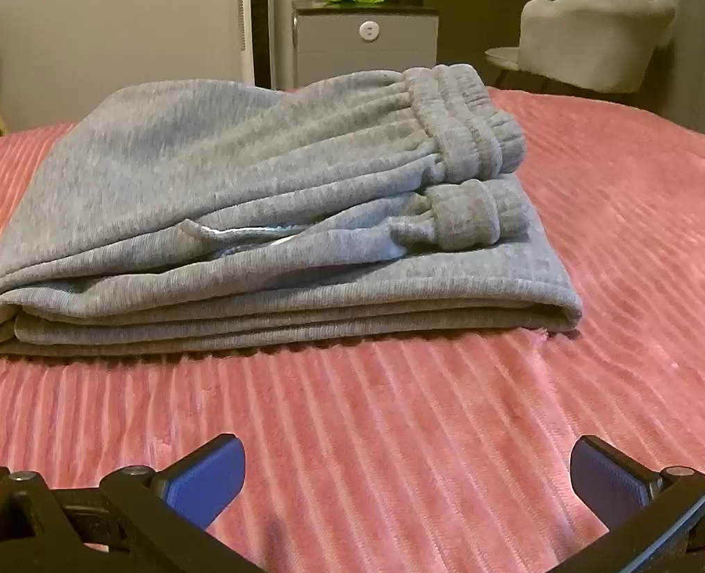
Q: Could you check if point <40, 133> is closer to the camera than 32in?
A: yes
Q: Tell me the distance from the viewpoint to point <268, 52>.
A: approx. 59.6in
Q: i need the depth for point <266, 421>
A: approx. 8.4in
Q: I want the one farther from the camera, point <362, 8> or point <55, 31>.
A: point <55, 31>
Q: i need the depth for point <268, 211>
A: approx. 9.1in
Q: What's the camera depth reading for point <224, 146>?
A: approx. 12.9in
